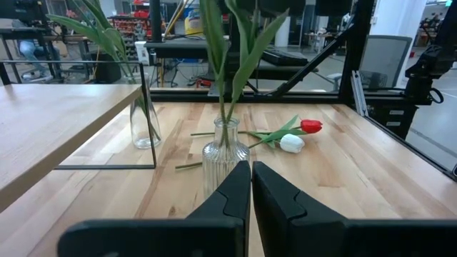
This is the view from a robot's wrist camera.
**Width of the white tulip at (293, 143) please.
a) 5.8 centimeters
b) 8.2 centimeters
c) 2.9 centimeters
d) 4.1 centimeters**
d

